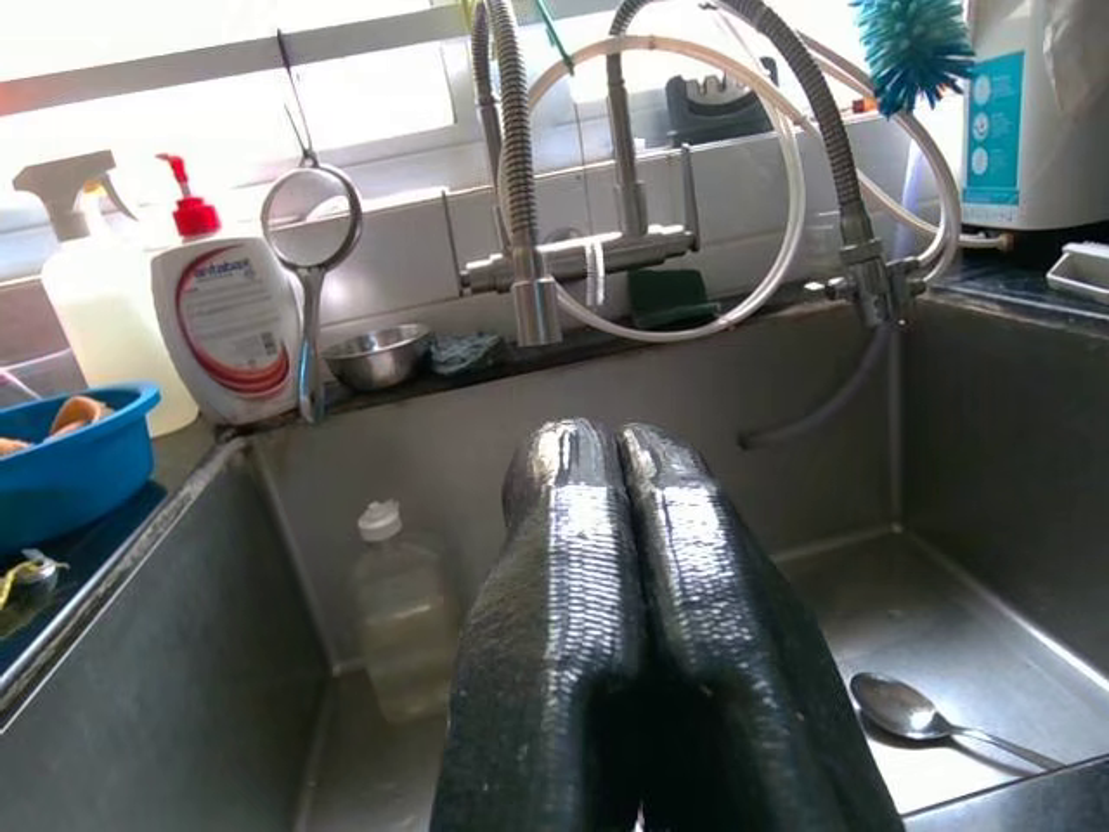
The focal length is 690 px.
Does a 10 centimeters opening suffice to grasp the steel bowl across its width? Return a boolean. True
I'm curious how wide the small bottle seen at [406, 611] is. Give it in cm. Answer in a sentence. A grasp on the small bottle seen at [406, 611] requires a jaw opening of about 7.0 centimeters.
